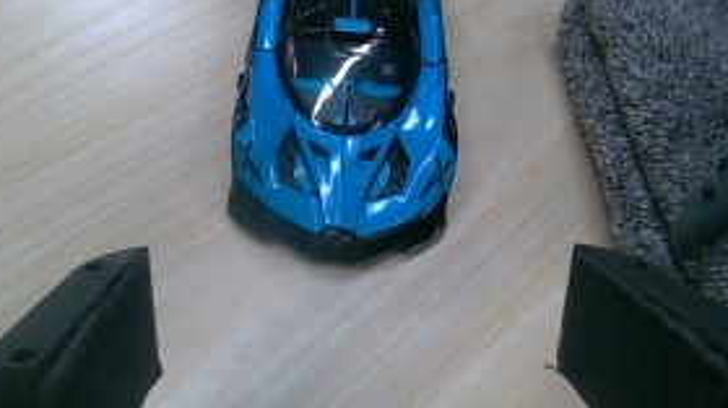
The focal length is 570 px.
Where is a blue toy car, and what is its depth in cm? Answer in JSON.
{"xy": [344, 126], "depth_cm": 16.5}
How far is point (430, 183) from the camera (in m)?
0.162
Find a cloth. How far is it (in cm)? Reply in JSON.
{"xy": [700, 66], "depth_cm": 18.9}
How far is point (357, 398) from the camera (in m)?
0.155
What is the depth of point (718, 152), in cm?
17.6
